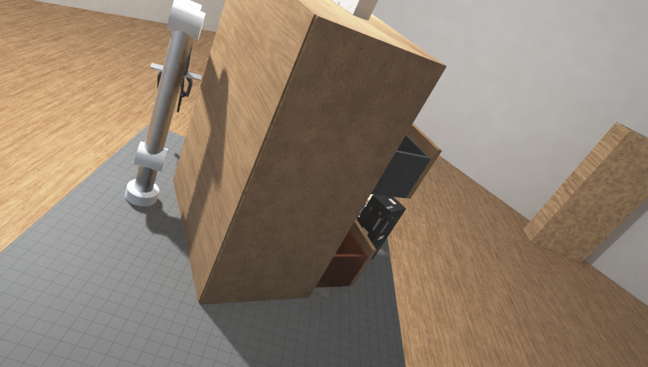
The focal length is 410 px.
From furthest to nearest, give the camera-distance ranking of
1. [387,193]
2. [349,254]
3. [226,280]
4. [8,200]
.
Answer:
[8,200] → [349,254] → [387,193] → [226,280]

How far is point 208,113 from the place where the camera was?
89.4cm

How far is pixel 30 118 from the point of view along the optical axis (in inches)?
82.49

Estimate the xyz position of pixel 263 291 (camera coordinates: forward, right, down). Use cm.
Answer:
(87.8, -13.1, 23.3)

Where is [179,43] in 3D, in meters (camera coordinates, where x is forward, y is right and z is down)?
(0.812, -0.288, -0.278)

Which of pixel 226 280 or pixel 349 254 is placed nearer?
pixel 226 280

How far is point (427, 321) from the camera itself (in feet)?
6.936

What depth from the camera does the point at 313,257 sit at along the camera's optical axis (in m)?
0.871

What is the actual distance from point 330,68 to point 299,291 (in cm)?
53.8

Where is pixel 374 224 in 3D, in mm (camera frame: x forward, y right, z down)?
(1094, 137, 110)

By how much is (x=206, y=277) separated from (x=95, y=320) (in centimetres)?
19.7

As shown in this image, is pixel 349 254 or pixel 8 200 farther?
pixel 8 200

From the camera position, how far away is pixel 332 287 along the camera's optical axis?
102.9 centimetres

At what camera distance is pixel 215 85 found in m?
0.877

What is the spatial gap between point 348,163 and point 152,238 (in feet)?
1.606

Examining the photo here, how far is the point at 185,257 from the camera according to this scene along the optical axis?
2.976ft

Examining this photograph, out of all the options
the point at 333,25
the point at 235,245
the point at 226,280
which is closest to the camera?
the point at 333,25

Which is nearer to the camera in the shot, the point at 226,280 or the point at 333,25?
the point at 333,25

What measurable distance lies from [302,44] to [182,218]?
59.7cm

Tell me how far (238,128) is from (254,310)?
1.293 feet

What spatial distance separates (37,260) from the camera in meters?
0.754

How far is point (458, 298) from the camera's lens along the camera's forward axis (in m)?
2.397

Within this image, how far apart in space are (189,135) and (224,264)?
391 millimetres
